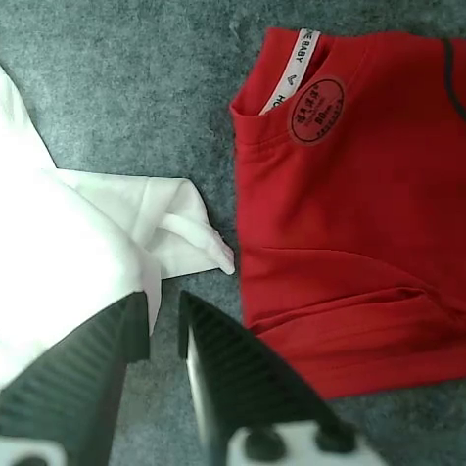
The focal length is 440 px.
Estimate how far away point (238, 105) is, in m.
0.233
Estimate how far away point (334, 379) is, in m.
0.257
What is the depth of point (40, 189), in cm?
21.9
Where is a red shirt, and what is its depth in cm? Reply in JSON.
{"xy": [362, 174], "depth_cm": 23.3}
